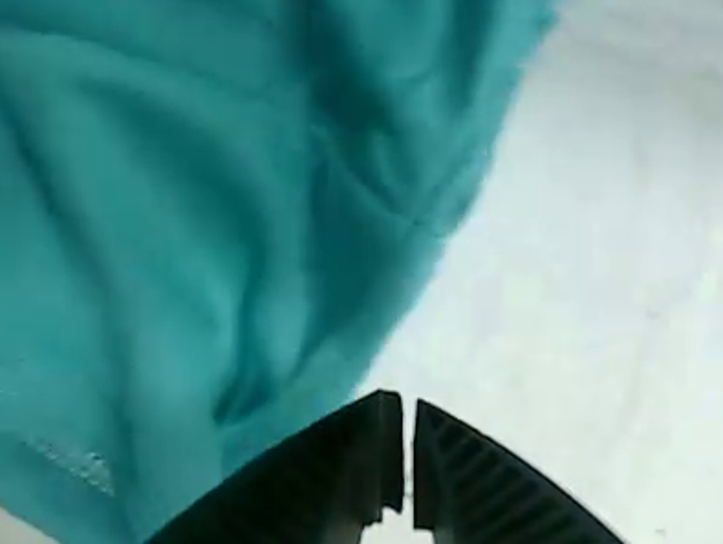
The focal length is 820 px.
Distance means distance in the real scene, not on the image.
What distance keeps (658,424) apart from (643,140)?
58mm

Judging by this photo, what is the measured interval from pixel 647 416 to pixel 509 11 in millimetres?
84

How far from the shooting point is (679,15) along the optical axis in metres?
0.144

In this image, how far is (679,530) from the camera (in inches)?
6.70

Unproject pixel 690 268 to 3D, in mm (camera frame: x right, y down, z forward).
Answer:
(64, -1, 155)

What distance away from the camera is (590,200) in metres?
0.153

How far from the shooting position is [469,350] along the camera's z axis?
0.162 m

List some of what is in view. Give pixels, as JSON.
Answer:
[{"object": "teal shirt", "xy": [118, 138]}]

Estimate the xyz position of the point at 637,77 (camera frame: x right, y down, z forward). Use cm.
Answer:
(5.0, -3.5, 14.7)

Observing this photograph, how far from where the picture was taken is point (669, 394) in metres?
0.162

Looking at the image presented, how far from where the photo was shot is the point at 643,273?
156mm

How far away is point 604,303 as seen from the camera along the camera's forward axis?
0.158 meters

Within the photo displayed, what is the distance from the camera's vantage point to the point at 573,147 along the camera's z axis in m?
0.151

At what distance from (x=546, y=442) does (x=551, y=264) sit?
0.125 ft

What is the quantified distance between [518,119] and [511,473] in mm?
69
